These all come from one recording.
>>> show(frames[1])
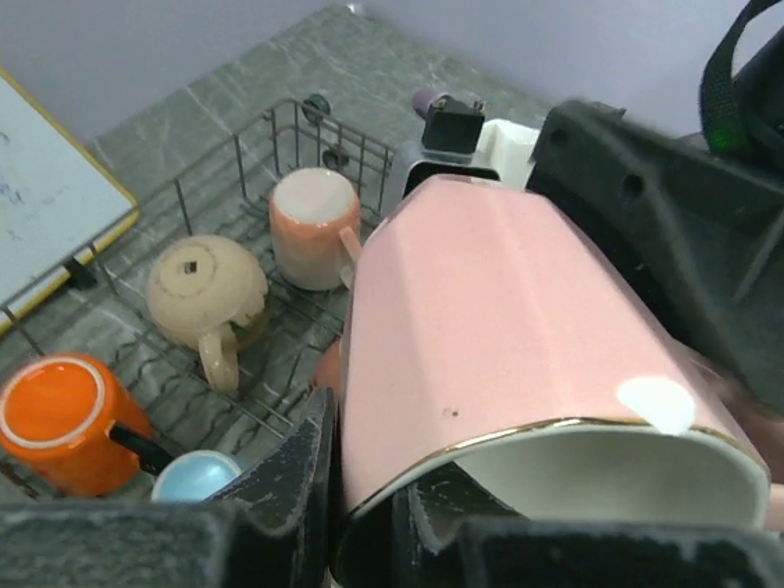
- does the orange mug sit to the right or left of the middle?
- left
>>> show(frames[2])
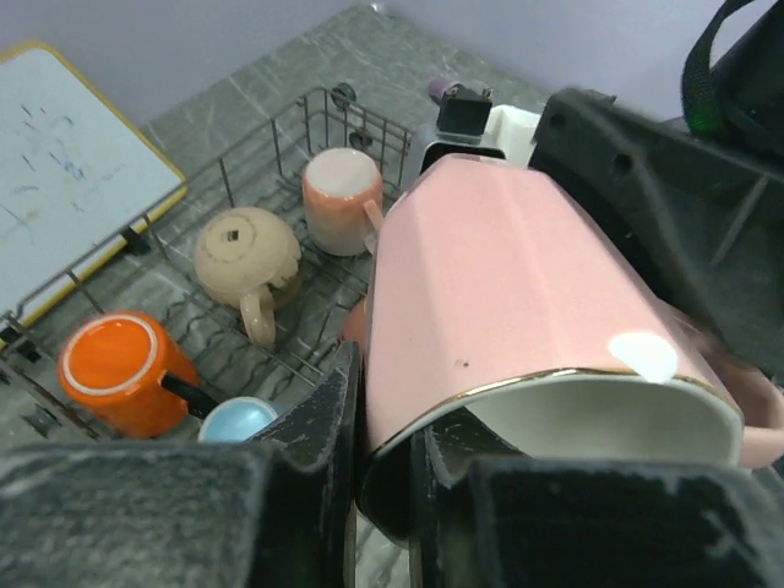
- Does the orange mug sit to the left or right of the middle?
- left
